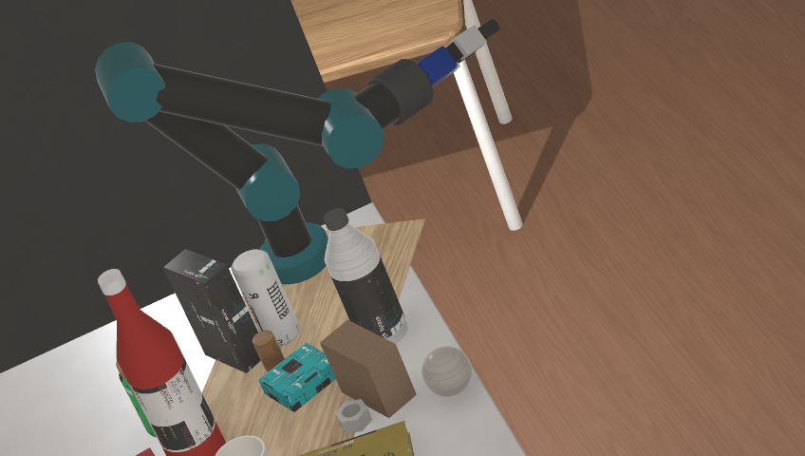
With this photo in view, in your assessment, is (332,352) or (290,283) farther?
(290,283)

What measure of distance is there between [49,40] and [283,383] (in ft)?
1.975

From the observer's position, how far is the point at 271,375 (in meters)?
2.696

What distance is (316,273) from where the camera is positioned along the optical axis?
2888 mm

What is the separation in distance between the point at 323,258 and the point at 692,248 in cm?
109.3

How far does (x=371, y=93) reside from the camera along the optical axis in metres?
2.724

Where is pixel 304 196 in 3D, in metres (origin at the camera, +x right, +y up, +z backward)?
(-0.149, 0.048, -3.110)

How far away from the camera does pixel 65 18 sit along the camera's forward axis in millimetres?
2853

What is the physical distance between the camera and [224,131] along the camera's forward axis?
277.4 centimetres

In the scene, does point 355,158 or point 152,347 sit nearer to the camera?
point 152,347

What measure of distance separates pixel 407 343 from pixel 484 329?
1.080 meters

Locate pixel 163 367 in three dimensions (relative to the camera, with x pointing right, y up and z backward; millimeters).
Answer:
(-295, -172, -2536)

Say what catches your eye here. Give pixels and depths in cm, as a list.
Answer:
- ball (446, 370): 255.2 cm
- box (368, 368): 254.8 cm

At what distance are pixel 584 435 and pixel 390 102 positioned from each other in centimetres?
95.8

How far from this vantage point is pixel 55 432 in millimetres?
2792

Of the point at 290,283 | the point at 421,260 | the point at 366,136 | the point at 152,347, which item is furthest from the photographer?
the point at 421,260

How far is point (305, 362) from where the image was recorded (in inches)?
106.13

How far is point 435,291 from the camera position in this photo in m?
3.914
